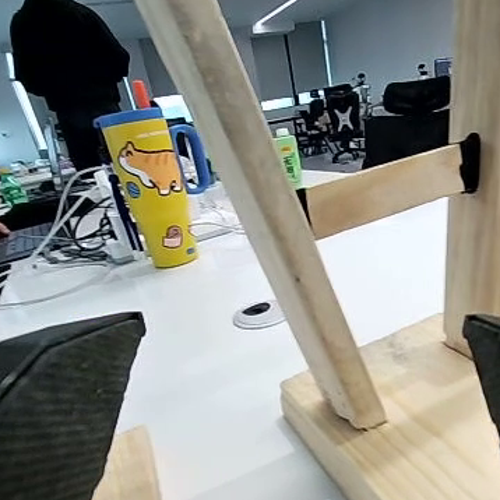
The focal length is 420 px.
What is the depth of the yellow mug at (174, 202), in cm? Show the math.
Real size ≈ 20.6 cm
Opposite edges: (139, 110), (196, 256)
Size in pixels = √((196 - 139)² + (256 - 110)²) = 157 px
Distance = focal length × real size / size in pixels = 420 × 20.6 / 157 = 55.1 cm
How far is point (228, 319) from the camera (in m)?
0.41
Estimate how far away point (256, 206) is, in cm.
16.7
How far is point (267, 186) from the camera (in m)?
0.16
